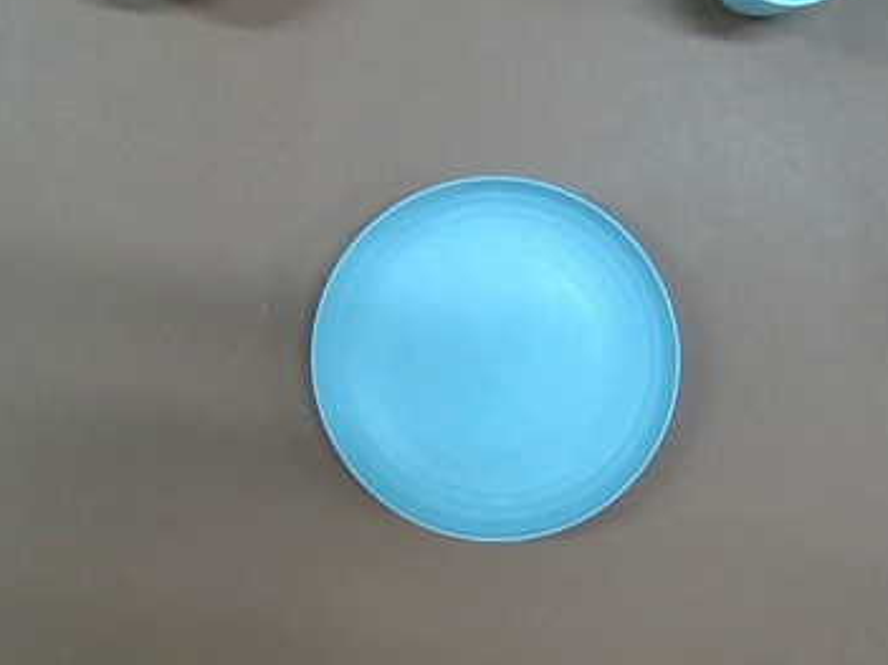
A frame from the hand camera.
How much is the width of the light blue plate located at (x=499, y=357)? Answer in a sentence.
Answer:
The breadth of the light blue plate located at (x=499, y=357) is about 20.3 cm.
